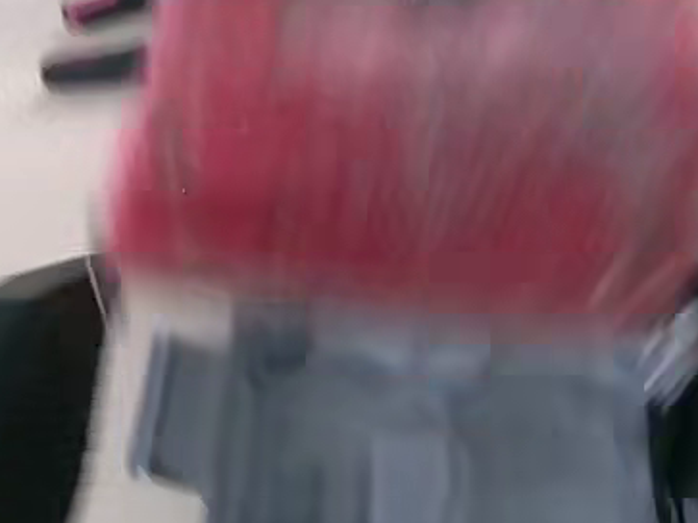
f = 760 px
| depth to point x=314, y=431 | 0.209 m. |
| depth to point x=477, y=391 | 0.206 m. |
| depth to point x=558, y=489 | 0.190 m. |
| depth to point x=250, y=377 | 0.216 m. |
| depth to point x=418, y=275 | 0.080 m. |
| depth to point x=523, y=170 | 0.076 m. |
